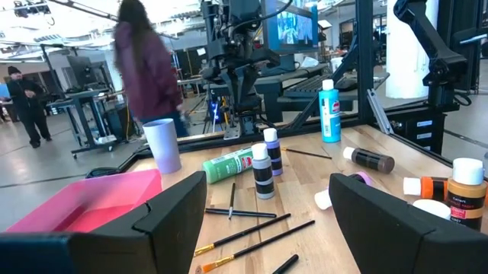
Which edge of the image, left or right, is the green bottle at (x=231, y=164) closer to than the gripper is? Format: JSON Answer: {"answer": "left"}
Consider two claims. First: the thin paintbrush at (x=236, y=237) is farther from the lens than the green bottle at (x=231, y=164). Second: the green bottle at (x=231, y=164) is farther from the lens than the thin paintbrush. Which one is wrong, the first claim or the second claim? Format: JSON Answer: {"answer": "the first claim"}
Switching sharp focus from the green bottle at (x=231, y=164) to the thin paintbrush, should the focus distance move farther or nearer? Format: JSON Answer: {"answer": "nearer"}
